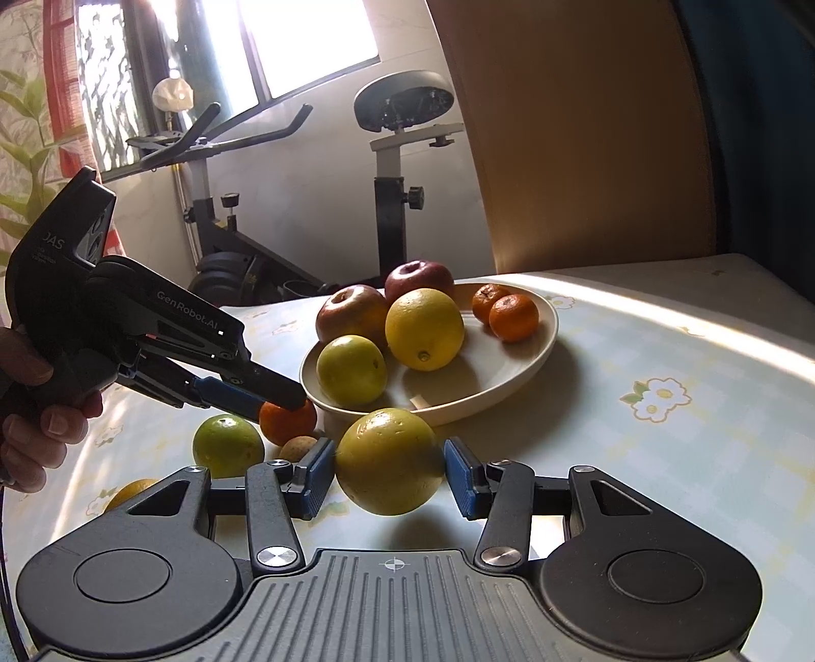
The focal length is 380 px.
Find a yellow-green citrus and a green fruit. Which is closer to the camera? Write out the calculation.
Yellow-green citrus: at (387, 461), depth ≈ 12.1 cm
Green fruit: at (227, 443), depth ≈ 20.6 cm
Depths: 12.1 < 20.6
Answer: yellow-green citrus
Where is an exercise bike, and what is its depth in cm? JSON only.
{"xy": [199, 180], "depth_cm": 92.5}
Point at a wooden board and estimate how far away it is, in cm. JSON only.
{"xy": [575, 138], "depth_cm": 35.6}
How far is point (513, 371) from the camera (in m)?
0.247
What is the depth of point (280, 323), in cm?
48.9
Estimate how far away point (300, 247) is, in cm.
127.7
